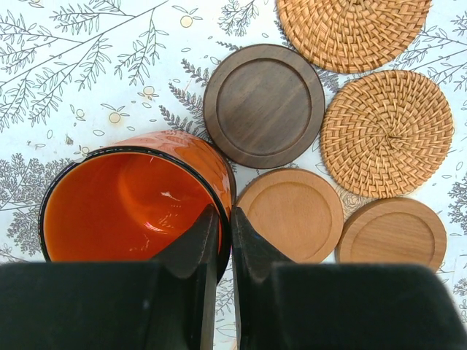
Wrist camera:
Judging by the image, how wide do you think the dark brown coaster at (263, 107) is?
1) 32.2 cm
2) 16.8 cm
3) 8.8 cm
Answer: 3)
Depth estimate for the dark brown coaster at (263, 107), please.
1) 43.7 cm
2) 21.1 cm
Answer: 2)
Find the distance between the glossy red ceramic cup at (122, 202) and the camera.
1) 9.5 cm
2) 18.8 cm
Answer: 2)
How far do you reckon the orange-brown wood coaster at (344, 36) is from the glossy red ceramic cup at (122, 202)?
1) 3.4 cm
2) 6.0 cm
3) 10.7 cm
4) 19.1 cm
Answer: 4)
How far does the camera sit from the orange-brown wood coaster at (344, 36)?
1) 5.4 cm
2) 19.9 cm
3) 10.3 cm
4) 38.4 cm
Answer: 2)
